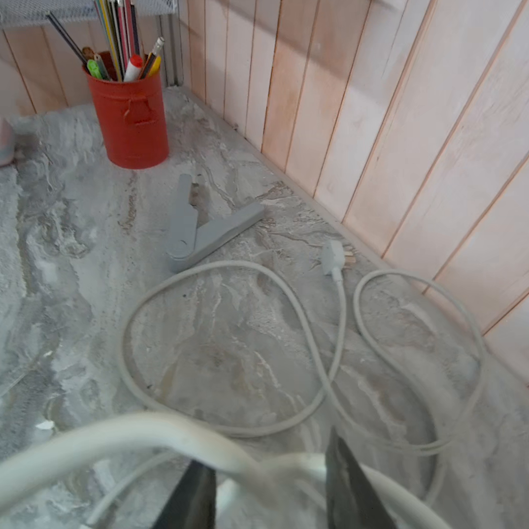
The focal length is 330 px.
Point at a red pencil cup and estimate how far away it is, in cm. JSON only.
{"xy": [128, 104], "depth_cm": 41.9}
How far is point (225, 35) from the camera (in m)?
0.542
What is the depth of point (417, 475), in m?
0.279
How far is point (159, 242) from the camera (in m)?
0.405
